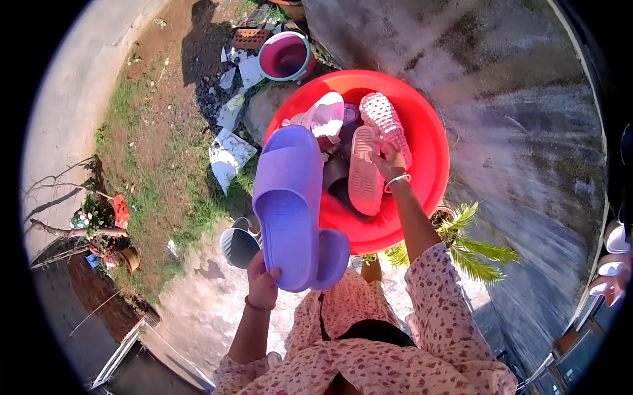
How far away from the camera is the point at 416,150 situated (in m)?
0.596

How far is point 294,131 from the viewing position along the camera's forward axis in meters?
0.320

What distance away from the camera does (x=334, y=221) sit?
680 millimetres

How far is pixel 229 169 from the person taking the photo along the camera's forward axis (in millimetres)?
1148

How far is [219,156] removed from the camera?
1141 millimetres

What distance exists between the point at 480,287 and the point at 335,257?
6.314ft

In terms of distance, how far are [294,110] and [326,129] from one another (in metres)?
0.118

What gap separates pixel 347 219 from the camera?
68.7cm

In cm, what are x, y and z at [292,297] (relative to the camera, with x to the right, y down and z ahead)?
(-30.0, 78.5, 145.0)

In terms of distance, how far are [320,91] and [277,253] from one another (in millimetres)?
485

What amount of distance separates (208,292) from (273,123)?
1.786 meters

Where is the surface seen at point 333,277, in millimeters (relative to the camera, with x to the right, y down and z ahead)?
(4, 126, 303)

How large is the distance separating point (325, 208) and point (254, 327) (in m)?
0.470

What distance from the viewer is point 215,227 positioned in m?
1.288

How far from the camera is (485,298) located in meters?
1.393

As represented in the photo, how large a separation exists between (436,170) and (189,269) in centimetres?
199.0

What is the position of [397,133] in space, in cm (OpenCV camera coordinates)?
(21.2, -20.5, 59.9)

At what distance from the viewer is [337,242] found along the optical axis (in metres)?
0.323
